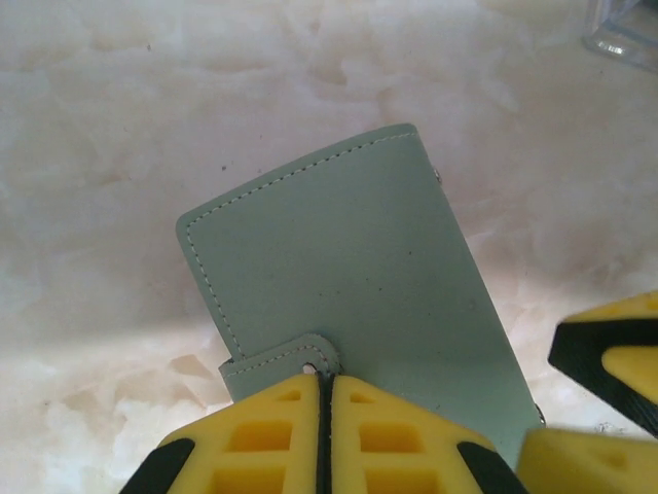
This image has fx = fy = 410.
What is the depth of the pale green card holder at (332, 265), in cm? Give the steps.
Real span ≈ 7.1 cm
Edge pixels: (228, 387), (480, 278)
Apparent span = sqrt((480 - 228)^2 + (387 - 278)^2) = 275 px
Distance = focal length * real span / apparent span = 410 * 7.1 / 275 = 10.6 cm
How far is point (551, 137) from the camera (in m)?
0.16
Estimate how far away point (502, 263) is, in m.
0.16
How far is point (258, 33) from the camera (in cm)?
14.3
